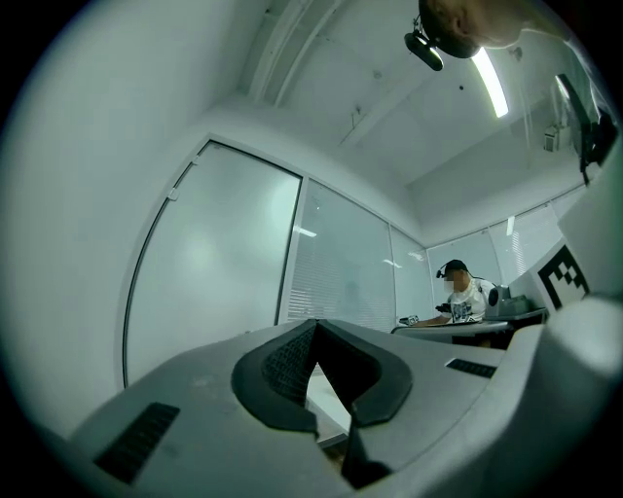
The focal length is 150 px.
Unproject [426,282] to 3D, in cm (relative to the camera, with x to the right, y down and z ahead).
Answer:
(189.7, 57.9, 207.9)

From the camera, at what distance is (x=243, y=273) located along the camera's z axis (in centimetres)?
86.3

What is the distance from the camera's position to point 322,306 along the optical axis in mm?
1054

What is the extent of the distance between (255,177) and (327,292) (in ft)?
3.555

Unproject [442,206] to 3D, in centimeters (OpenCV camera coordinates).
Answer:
(241.2, -77.9, 218.4)

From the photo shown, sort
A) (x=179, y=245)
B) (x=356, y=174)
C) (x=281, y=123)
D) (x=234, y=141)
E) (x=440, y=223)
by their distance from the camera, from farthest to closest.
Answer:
(x=440, y=223)
(x=356, y=174)
(x=281, y=123)
(x=234, y=141)
(x=179, y=245)

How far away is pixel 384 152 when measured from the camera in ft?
7.161

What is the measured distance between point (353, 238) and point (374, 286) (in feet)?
1.715

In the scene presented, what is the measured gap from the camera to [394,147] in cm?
206.0

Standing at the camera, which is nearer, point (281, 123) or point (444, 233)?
point (281, 123)

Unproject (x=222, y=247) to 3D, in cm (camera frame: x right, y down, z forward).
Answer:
(-57.1, -0.4, 83.7)

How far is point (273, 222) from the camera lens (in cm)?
105.9

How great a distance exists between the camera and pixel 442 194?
7.194ft

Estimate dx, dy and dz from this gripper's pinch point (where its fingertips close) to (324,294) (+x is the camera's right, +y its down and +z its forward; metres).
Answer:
(0.076, 0.300, 0.983)

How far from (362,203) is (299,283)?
1.201m

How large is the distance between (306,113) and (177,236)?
2233 mm

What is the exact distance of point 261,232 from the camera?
3.257 feet

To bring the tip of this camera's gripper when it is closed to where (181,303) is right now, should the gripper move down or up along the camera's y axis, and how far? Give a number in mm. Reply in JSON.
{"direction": "down", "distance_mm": 260}

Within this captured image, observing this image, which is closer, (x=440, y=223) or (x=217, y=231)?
(x=217, y=231)

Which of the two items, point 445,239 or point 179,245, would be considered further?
point 445,239

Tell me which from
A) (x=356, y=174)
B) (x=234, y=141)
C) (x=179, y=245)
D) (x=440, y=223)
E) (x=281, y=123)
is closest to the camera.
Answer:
(x=179, y=245)

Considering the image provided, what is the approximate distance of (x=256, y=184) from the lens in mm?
1069

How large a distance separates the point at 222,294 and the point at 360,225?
1397 millimetres

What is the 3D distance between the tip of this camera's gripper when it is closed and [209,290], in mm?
895

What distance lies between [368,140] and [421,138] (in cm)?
94.0

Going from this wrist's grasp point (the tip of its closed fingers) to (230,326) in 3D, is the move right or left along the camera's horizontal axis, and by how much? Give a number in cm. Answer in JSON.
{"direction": "left", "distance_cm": 49.6}

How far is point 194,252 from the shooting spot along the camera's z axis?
0.741m
